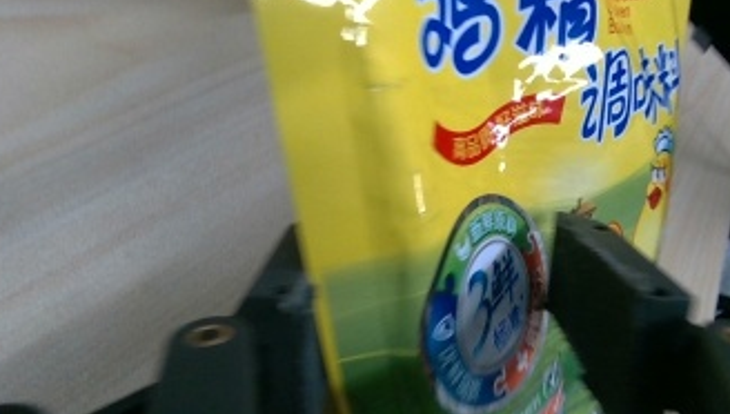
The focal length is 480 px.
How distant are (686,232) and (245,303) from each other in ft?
0.930

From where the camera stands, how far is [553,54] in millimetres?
90

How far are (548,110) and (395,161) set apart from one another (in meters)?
0.039

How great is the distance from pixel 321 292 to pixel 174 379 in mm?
24

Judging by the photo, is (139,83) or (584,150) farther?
(139,83)

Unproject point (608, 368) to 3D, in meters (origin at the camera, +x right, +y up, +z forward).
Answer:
(0.041, -0.027, 0.077)

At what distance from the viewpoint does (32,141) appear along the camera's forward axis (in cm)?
12.9

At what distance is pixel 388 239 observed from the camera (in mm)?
75

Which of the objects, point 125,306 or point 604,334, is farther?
point 125,306

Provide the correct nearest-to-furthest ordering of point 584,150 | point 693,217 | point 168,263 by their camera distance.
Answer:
point 584,150, point 168,263, point 693,217

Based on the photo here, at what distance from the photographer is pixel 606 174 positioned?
11.7cm

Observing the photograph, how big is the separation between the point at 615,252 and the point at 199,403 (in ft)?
0.228

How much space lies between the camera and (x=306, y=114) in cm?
6.9

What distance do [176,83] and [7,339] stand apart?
3.35 inches

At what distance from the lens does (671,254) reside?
248 millimetres

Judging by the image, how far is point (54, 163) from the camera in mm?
128

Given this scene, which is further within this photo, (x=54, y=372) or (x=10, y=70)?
(x=10, y=70)

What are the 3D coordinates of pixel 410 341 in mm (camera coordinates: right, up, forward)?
(8, -22, 79)

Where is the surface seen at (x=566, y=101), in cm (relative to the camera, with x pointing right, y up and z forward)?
(4.1, 2.1, 9.5)

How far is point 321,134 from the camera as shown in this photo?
70mm

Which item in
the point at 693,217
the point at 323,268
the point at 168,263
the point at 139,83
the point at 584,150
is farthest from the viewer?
the point at 693,217

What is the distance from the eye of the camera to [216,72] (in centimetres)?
16.6
